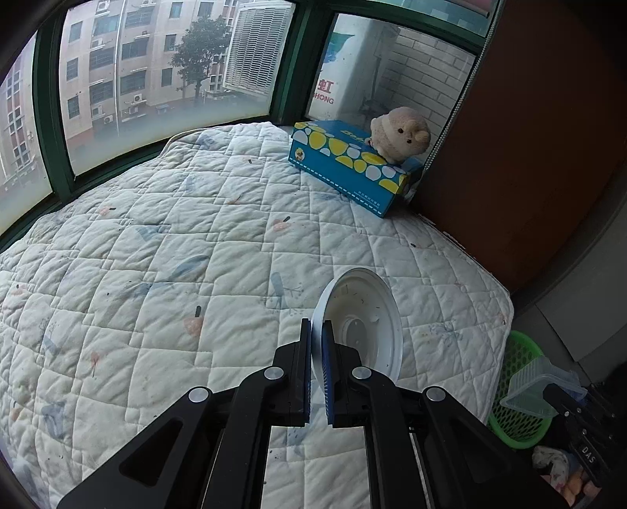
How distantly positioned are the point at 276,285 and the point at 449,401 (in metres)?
0.225

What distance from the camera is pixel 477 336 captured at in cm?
27.9

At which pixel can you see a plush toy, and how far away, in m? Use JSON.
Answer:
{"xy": [400, 133], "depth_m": 0.298}

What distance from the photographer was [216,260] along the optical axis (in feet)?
0.888

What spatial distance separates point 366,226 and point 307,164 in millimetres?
165

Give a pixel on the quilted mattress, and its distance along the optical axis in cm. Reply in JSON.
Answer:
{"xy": [176, 255], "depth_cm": 26.1}

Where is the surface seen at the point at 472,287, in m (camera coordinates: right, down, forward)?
(0.271, 0.035, 0.345)

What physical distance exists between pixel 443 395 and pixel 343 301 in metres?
0.087

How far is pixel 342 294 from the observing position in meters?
0.144

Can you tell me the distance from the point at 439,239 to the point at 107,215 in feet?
1.873

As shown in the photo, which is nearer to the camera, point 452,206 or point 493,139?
point 493,139

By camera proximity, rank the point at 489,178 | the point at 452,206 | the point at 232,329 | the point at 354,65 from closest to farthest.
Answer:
the point at 232,329 → the point at 489,178 → the point at 452,206 → the point at 354,65

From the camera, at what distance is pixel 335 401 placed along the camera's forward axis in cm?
6.9

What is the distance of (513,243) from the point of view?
33.2cm

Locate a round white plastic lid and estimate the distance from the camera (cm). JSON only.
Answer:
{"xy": [363, 325], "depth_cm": 14.8}

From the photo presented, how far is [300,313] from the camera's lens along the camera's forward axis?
253 millimetres

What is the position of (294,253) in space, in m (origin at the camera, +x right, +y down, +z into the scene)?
(-0.023, -0.017, 0.304)

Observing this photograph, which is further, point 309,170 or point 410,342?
point 309,170

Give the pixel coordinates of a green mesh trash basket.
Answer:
(516,430)

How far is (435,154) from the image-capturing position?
14.45 inches

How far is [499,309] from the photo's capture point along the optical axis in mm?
326
